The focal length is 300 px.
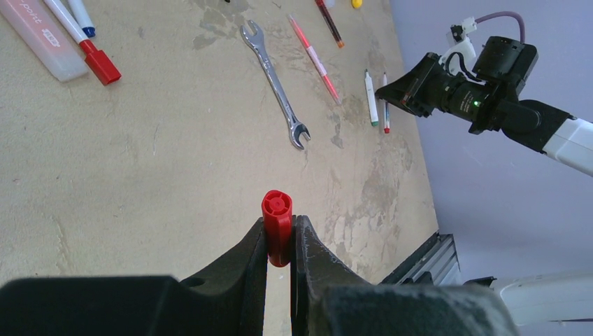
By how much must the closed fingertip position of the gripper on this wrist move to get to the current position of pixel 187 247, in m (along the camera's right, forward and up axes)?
(-0.097, 0.127, -0.046)

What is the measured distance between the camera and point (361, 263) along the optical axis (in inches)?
18.66

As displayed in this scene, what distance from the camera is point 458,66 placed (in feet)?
1.661

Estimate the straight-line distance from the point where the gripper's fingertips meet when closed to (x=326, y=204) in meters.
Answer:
0.288

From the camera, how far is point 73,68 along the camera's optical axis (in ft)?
0.725

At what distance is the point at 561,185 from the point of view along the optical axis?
61.5cm

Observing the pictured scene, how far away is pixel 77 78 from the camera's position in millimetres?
232

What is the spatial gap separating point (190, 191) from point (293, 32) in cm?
28.5

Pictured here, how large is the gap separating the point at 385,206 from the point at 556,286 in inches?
10.28

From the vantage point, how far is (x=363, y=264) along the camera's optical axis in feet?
1.568

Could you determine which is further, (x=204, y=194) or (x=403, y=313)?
(x=204, y=194)

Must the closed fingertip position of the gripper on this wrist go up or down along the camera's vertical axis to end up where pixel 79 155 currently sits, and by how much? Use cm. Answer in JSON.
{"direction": "up", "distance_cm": 3.5}

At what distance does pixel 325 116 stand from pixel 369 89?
0.160 meters

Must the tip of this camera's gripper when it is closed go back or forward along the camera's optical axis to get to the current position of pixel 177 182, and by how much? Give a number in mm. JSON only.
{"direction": "forward", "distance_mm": 129}

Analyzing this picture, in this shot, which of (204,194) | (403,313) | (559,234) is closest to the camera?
(403,313)

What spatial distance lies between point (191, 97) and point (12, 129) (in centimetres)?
13.9

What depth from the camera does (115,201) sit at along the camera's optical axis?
0.238 meters

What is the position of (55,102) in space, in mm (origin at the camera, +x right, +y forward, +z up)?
(-181, 219, 50)

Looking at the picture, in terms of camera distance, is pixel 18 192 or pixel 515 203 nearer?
pixel 18 192

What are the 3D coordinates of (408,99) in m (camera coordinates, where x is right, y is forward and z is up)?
(0.183, 0.509, 0.121)

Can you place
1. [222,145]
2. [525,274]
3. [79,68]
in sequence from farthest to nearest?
[525,274] > [222,145] > [79,68]

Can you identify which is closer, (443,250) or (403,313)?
(403,313)

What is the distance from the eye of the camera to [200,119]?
0.305m

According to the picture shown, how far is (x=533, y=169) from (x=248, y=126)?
2.089 feet

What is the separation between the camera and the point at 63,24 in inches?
8.96

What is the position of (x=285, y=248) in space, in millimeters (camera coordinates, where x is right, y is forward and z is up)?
(-7, 131, -34)

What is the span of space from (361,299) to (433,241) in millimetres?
765
